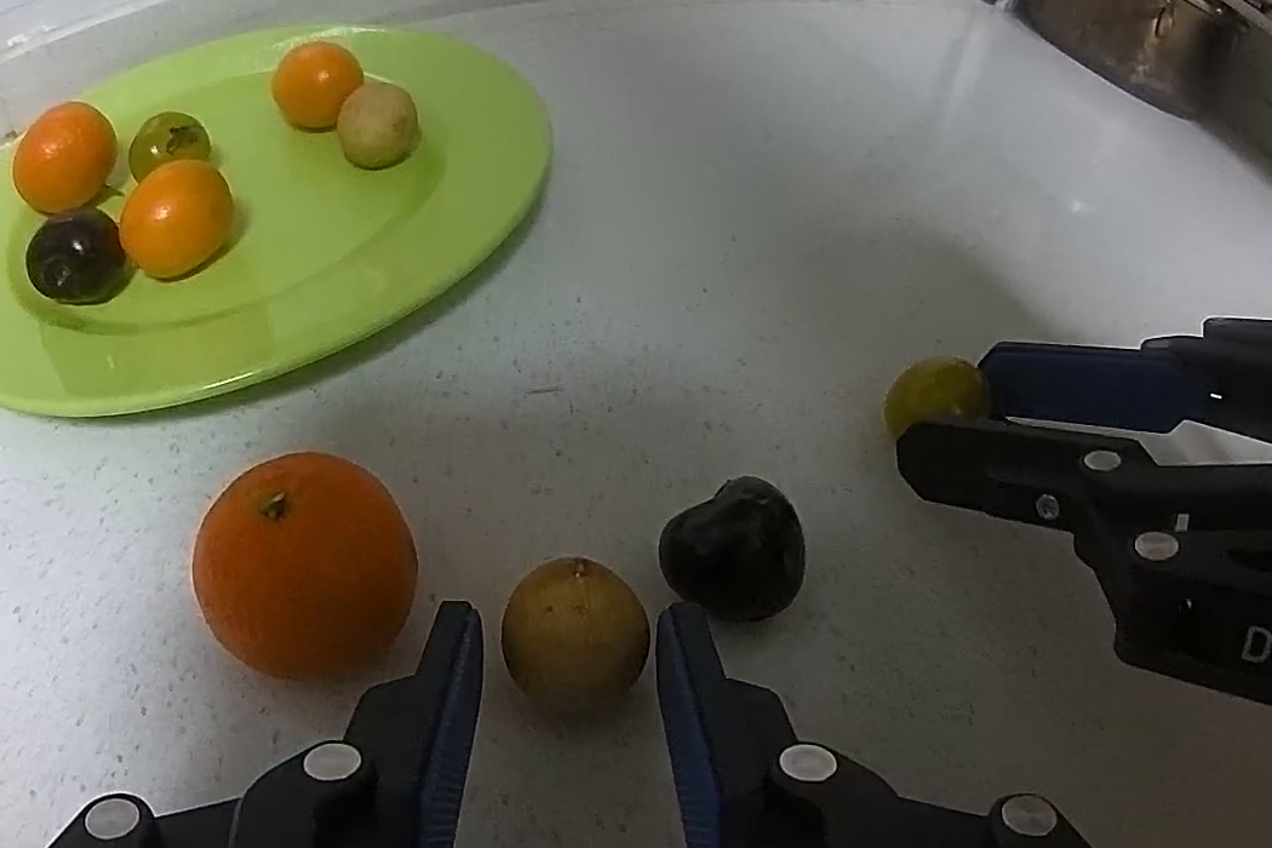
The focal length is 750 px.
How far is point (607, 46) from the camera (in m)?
0.314
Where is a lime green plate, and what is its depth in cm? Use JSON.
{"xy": [337, 290], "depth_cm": 17.8}
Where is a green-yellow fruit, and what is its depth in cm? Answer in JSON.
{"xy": [934, 393], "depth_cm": 15.4}
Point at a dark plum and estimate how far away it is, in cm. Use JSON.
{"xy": [732, 546], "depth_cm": 12.8}
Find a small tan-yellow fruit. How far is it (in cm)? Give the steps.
Pixel: (573, 635)
Edges: (518, 582), (627, 691)
Apparent size = √((627 - 518)² + (691 - 582)²) = 154 px
Actual size ≈ 2.5 cm
Distance = focal length · actual size / apparent size = 750 · 2.5 / 154 = 12.2 cm
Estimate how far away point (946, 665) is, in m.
0.136
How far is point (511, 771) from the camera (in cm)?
12.1
